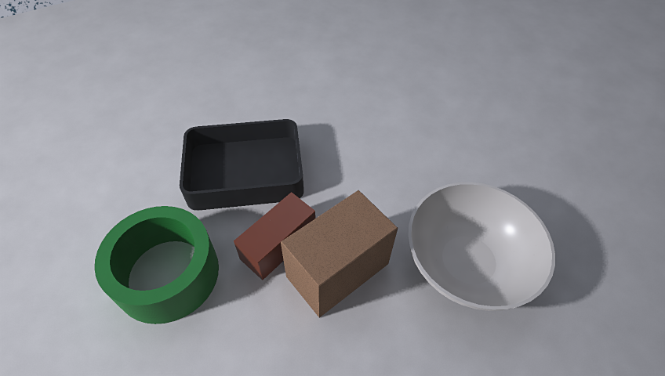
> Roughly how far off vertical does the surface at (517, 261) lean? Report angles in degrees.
49 deg.
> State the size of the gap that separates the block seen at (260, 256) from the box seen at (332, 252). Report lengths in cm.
1.5 centimetres.
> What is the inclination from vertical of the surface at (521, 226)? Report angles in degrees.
30 deg.
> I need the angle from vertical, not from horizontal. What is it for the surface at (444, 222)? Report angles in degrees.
51 deg.
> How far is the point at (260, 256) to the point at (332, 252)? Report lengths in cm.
7.7 centimetres.
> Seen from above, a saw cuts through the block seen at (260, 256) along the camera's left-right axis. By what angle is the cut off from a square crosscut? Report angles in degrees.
41 deg.
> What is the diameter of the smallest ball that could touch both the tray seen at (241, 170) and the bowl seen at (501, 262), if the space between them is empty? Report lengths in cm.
12.6 centimetres.
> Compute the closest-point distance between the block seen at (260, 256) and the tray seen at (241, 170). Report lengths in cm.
1.6 centimetres.
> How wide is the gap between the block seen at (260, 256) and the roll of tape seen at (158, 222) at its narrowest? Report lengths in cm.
2.2 centimetres.
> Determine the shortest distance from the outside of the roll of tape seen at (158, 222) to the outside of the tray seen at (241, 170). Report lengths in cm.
2.7 centimetres.
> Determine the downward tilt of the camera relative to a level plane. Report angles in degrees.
54 deg.
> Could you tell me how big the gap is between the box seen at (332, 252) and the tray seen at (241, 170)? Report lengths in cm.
7.0 centimetres.
